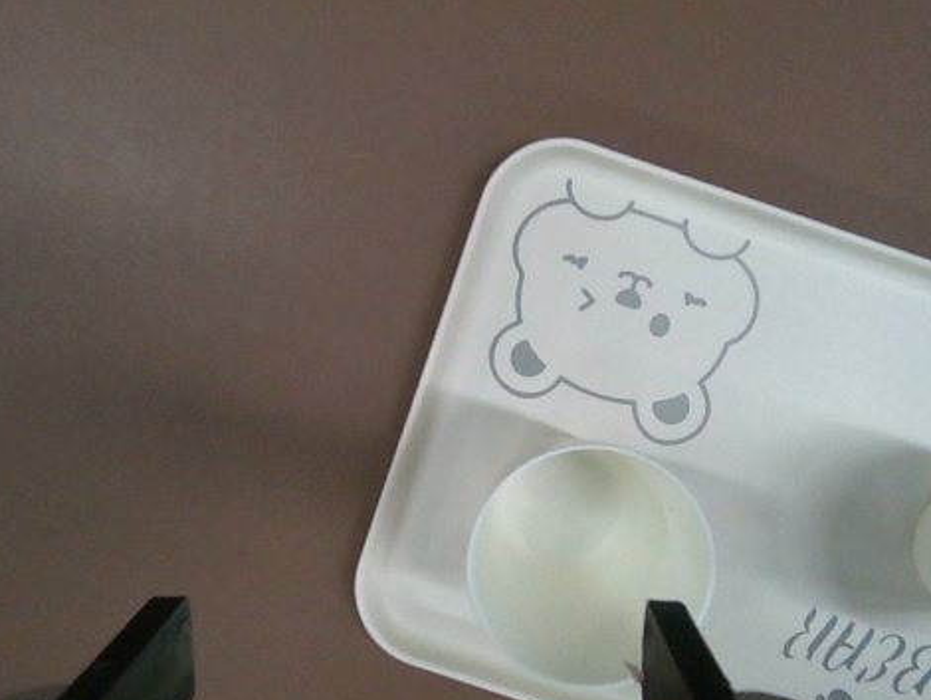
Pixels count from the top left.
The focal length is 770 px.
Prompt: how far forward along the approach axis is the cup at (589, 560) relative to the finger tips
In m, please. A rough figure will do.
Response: 0.15 meters in the pointing direction.

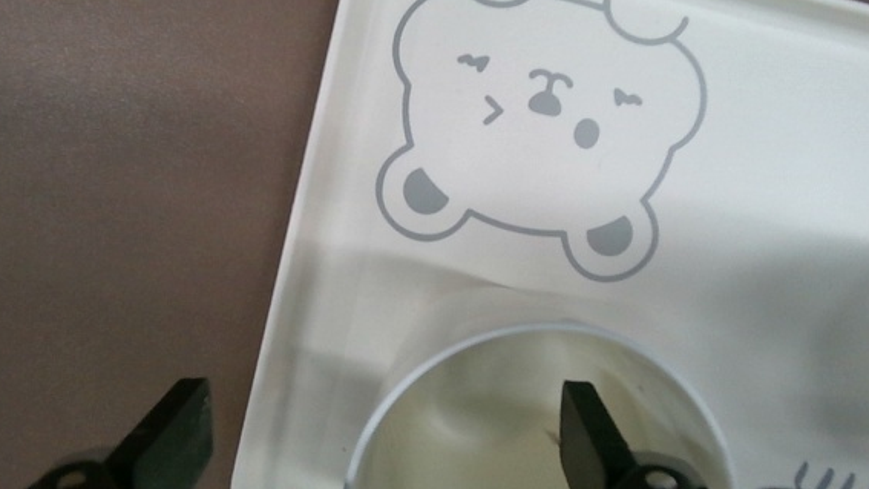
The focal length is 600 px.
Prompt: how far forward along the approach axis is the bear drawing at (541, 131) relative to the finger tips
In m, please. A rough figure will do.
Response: 0.04 meters in the pointing direction.

